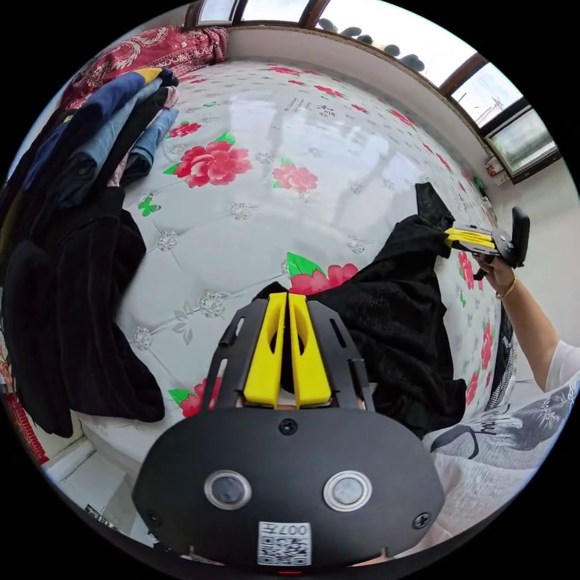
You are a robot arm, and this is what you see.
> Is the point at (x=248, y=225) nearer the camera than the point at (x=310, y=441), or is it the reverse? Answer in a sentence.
The point at (x=310, y=441) is closer to the camera.
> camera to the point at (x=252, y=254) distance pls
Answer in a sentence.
It's roughly 21.6 centimeters from the lens.
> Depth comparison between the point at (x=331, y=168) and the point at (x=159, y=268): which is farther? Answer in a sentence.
The farther one is the point at (x=331, y=168).
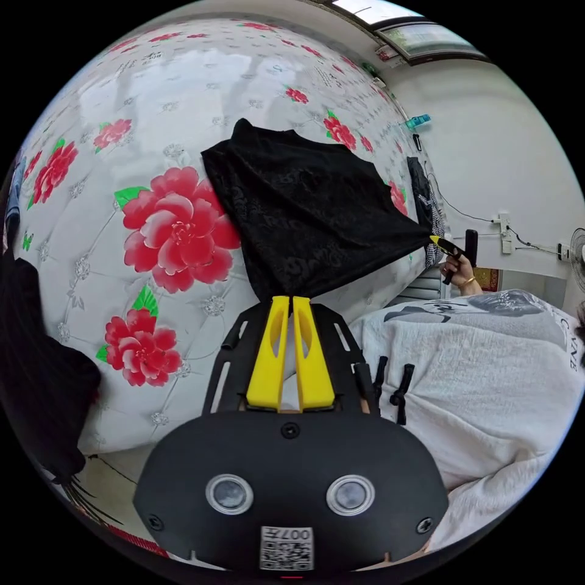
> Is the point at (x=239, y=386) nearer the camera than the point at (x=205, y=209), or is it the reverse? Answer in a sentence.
The point at (x=239, y=386) is closer to the camera.
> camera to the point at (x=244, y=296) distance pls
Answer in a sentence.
It's roughly 26.7 centimeters from the lens.
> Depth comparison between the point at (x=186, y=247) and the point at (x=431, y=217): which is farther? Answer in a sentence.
The farther one is the point at (x=431, y=217).
